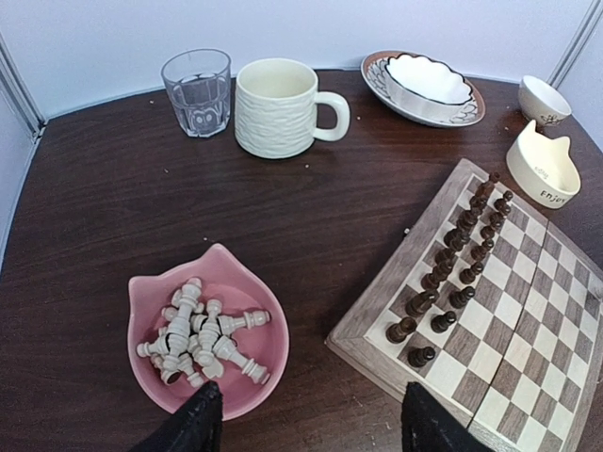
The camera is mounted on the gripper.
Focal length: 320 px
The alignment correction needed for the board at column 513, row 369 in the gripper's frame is 18.6 cm right and 12.3 cm down.
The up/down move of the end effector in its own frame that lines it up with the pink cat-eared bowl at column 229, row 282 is 6.0 cm down.
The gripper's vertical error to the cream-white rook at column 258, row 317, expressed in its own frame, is 7.7 cm down.
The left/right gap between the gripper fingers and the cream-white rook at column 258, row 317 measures 4.4 cm left.
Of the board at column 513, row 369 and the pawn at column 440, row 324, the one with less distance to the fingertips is the pawn.
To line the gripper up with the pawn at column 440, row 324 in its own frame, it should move 10.5 cm right and 8.0 cm down.
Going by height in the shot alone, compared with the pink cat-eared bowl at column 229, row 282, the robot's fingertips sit lower.
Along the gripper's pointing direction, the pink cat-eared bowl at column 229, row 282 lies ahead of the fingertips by 16.1 cm.
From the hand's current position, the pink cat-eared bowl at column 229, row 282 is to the left.
